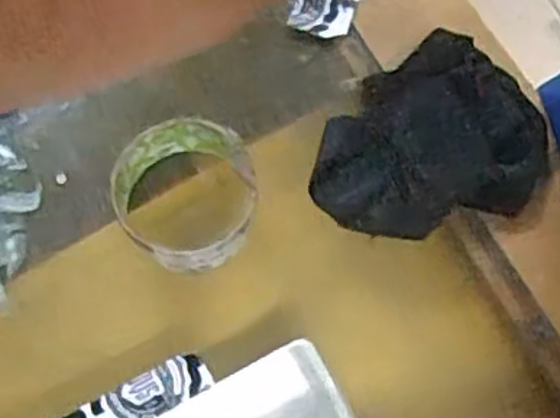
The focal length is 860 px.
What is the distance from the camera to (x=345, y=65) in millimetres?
560

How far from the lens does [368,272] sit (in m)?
0.557

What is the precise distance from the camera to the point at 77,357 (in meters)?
0.541

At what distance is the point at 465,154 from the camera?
0.508m

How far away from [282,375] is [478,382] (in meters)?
0.132

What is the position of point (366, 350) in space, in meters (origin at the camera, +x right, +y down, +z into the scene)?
(0.055, 0.091, 0.550)

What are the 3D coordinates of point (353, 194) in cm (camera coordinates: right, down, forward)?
(4.4, -0.9, 51.1)

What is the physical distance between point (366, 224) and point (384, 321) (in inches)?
2.98

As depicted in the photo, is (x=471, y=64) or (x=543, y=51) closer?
(x=471, y=64)

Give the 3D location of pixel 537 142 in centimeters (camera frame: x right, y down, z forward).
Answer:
(15.4, -4.0, 51.6)

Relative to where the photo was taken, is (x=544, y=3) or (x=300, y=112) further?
(x=544, y=3)

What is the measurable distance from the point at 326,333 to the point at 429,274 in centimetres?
7.6

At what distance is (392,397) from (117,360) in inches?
6.90

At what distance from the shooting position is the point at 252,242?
0.558 meters

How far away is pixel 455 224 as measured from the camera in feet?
1.685

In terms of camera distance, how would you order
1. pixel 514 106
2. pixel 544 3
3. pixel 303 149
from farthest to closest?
1. pixel 544 3
2. pixel 303 149
3. pixel 514 106

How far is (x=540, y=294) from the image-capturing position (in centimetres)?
51.7

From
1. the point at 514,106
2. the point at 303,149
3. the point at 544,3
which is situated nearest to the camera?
the point at 514,106

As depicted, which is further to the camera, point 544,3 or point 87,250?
point 544,3

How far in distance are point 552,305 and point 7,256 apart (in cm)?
32.6

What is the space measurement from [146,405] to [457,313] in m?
0.204

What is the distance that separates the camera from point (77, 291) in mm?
549

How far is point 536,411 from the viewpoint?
0.527m
